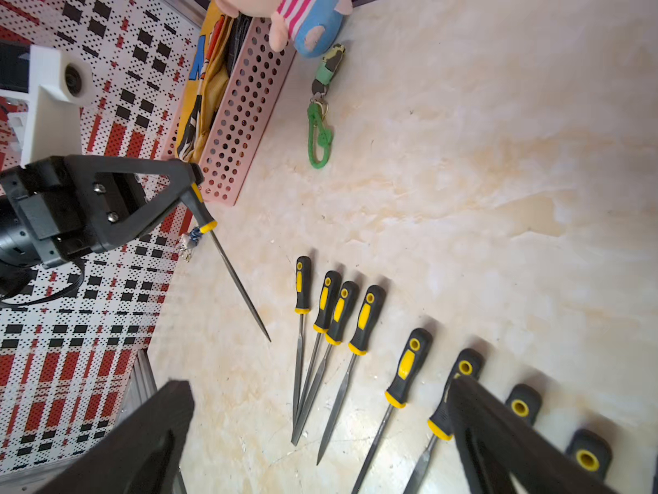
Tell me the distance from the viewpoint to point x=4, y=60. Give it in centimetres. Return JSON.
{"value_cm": 17.6}

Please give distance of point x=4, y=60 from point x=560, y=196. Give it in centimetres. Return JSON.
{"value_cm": 38.5}

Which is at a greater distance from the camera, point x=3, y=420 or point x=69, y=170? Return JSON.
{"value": "point x=3, y=420"}

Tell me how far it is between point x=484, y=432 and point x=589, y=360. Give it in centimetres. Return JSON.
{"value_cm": 13.3}

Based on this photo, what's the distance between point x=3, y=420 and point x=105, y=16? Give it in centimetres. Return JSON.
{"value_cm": 76.6}

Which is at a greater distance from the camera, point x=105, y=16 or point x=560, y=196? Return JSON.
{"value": "point x=105, y=16"}

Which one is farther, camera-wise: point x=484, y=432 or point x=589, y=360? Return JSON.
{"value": "point x=589, y=360"}

